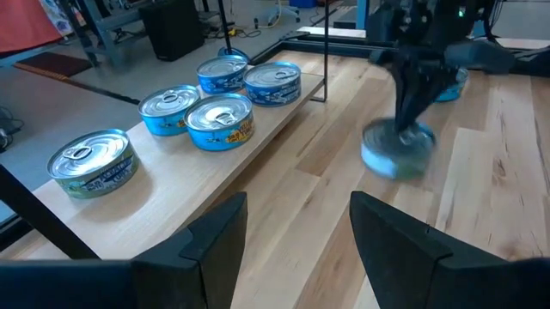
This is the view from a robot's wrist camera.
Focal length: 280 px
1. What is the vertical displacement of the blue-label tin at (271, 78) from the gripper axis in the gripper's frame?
The up/down offset of the blue-label tin at (271, 78) from the tool axis, in the gripper frame, is 0.025 m up.
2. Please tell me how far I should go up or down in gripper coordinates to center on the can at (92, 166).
The TCP, moving up or down in gripper coordinates to center on the can at (92, 166), needs to go 0.052 m down.
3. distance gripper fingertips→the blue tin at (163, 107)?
The straight-line distance between the gripper tips and the blue tin at (163, 107) is 0.321 m.
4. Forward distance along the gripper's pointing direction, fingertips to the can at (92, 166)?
In the gripper's forward direction, the gap from the tips to the can at (92, 166) measures 0.170 m.
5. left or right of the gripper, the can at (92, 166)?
In the photo, the can at (92, 166) is found to the left of the gripper.
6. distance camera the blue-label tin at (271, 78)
Along the camera's viewing axis, the blue-label tin at (271, 78) is 0.405 m out.
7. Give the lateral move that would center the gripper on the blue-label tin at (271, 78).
The lateral shift required before the jaws line up with the blue-label tin at (271, 78) is 0.018 m left.
